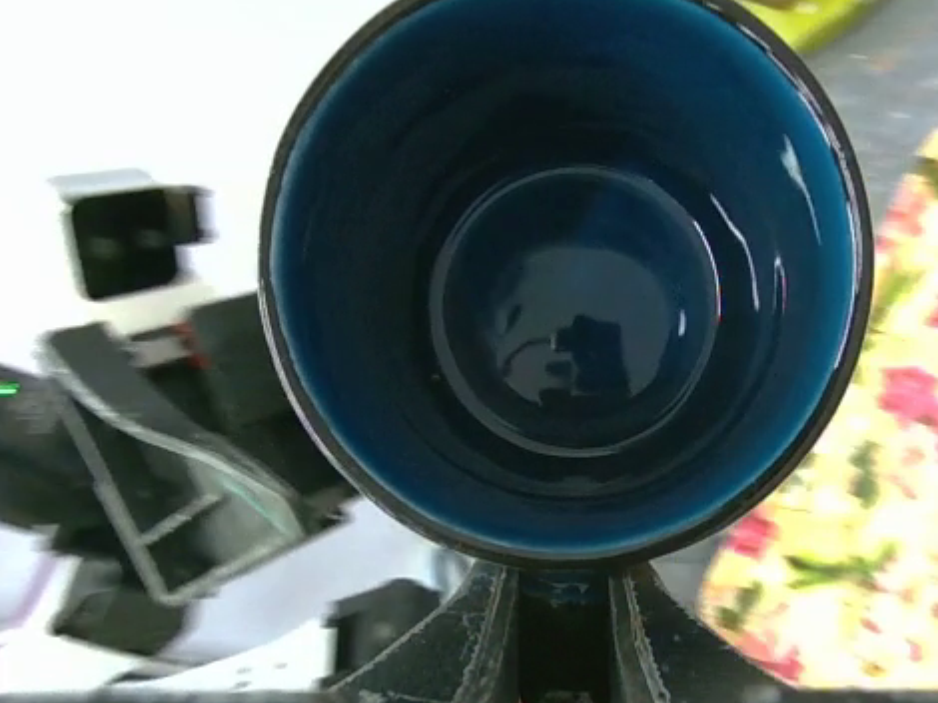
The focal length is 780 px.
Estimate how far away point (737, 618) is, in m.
0.42
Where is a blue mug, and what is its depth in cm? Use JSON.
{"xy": [567, 246], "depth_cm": 14.5}
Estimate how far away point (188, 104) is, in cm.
62.4
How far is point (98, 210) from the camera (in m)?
0.28
